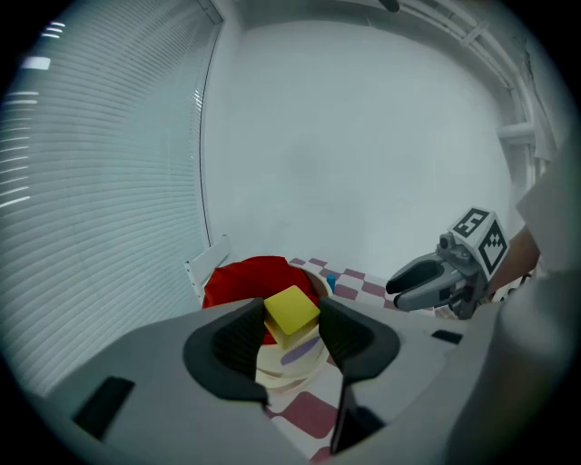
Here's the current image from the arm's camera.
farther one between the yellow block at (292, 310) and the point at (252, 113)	The point at (252, 113).
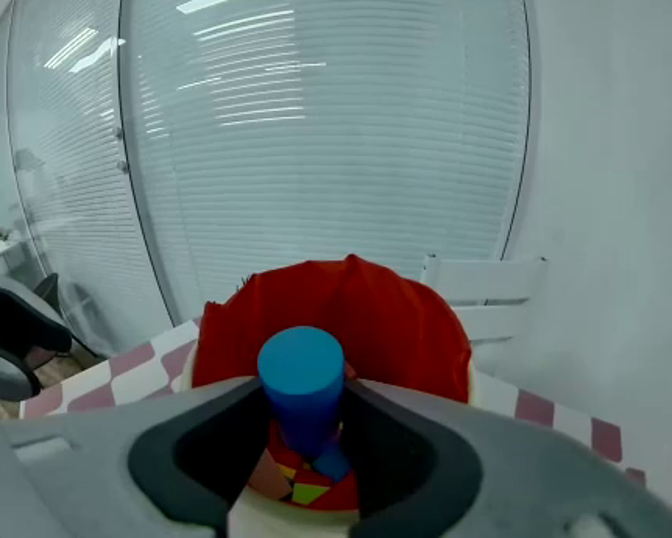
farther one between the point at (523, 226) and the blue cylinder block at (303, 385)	The point at (523, 226).
